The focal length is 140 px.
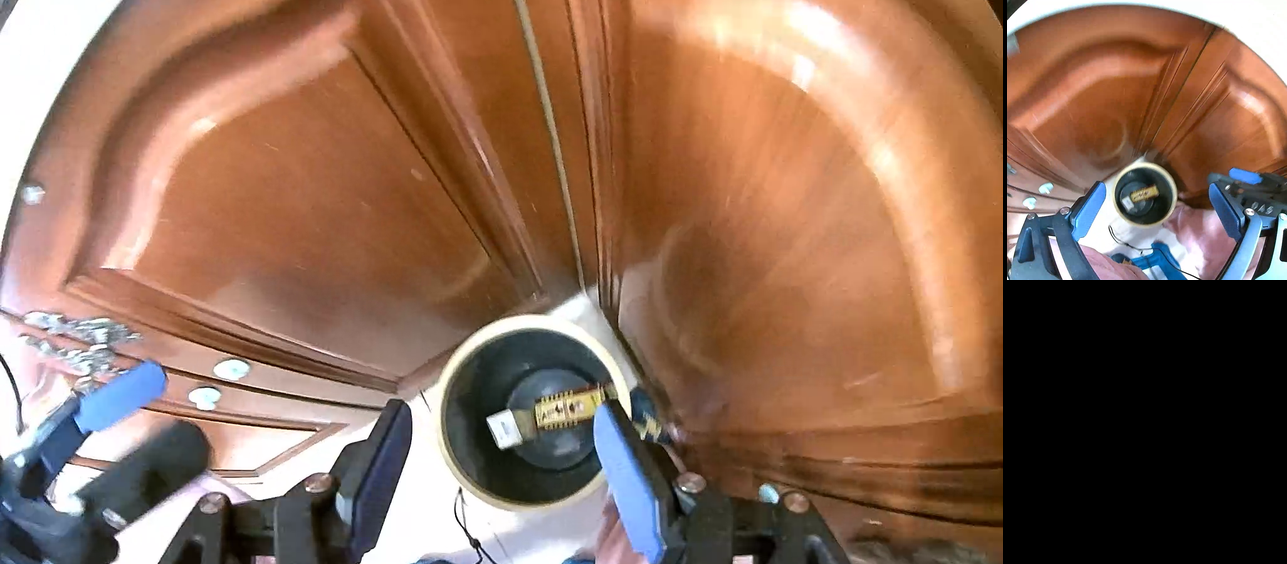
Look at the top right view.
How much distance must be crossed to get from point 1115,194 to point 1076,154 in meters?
0.277

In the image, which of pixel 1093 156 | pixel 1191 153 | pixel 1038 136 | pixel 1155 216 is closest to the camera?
pixel 1038 136

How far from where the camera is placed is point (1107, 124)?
0.224 meters

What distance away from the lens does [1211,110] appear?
270 millimetres

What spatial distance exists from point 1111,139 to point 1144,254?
627mm

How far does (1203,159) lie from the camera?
37.0cm

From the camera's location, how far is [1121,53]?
11.4 centimetres

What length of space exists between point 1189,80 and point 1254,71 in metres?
0.145

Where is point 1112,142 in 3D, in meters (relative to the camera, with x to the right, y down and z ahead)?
(-0.076, 0.004, 0.300)

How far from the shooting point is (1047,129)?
124mm

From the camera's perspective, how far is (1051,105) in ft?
0.352

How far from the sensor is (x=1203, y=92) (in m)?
0.261

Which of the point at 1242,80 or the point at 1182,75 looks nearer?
the point at 1242,80

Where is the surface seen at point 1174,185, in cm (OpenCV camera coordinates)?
(10.1, 16.8, 48.3)

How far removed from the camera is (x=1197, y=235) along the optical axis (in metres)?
0.327

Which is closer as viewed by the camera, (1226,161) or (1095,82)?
(1095,82)

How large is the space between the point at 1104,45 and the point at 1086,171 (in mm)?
304

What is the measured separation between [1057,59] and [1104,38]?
43mm

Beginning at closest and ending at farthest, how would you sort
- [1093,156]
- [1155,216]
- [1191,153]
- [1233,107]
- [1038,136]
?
1. [1038,136]
2. [1233,107]
3. [1093,156]
4. [1191,153]
5. [1155,216]

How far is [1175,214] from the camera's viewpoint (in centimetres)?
50.7

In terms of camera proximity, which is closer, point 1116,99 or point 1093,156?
point 1116,99

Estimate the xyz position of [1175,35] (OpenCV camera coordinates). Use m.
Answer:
(0.032, -0.129, 0.130)

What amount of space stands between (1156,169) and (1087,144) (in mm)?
327
